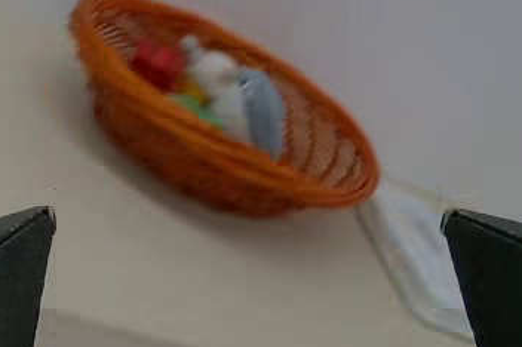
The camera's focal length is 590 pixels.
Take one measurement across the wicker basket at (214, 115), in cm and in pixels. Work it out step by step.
Real size ≈ 24.6 cm
Edge pixels: (76, 42), (367, 197)
Size in the image = √((367 - 76)² + (197 - 42)²) = 330 px
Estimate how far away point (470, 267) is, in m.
0.096
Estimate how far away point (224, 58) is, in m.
0.457
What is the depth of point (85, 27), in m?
0.412
